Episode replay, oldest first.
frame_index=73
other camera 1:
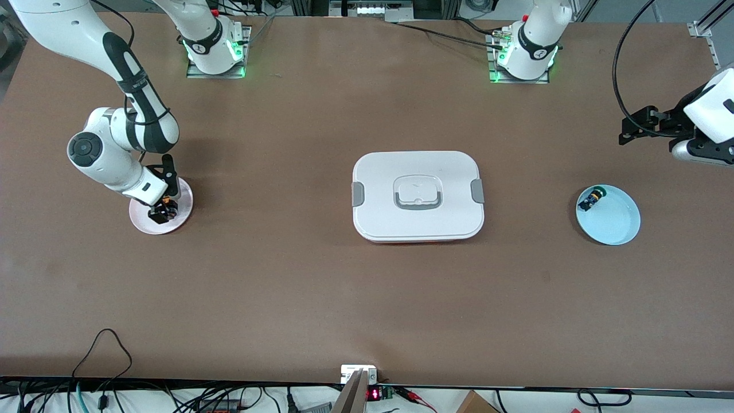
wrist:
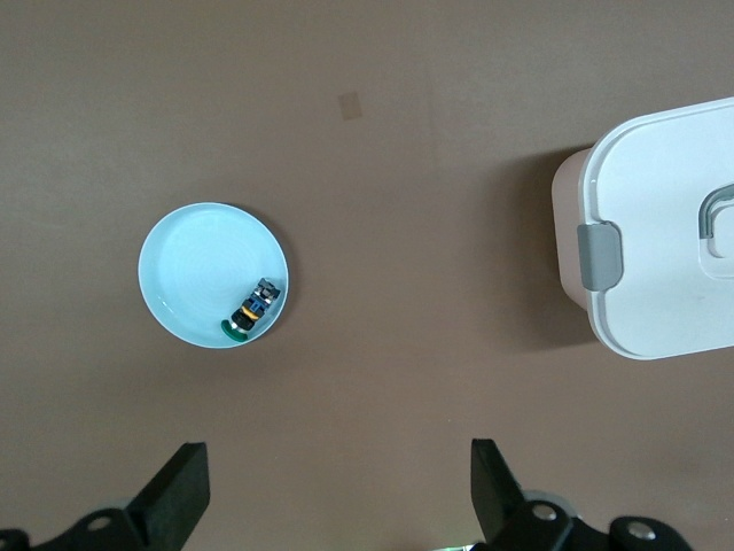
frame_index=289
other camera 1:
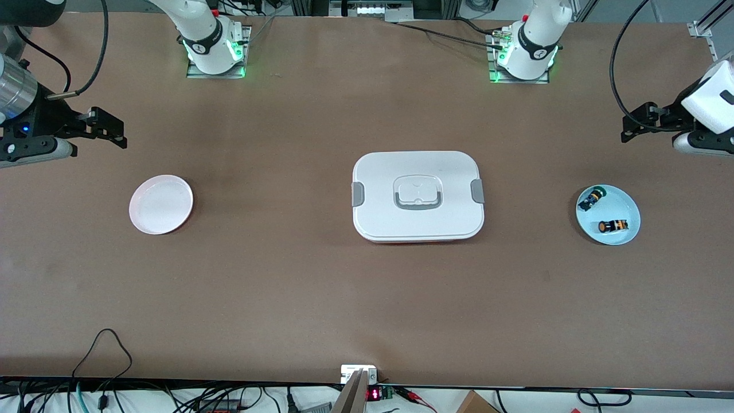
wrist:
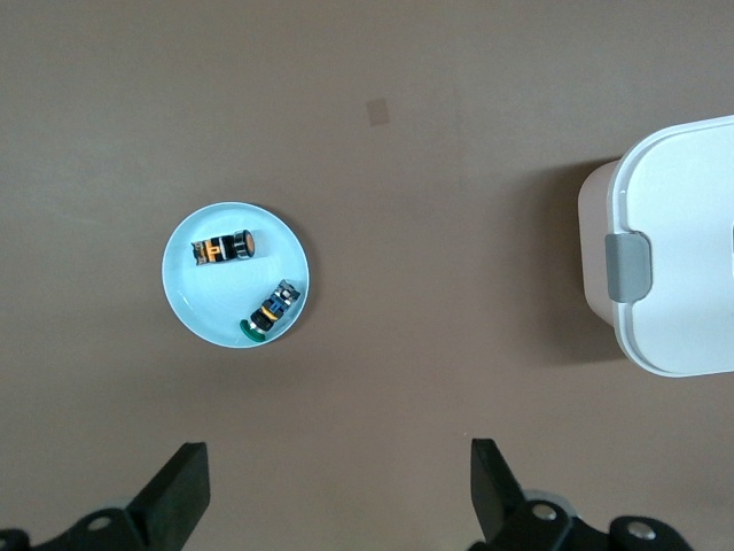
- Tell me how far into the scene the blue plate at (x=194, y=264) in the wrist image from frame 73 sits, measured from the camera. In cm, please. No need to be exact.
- Approx. 57 cm.
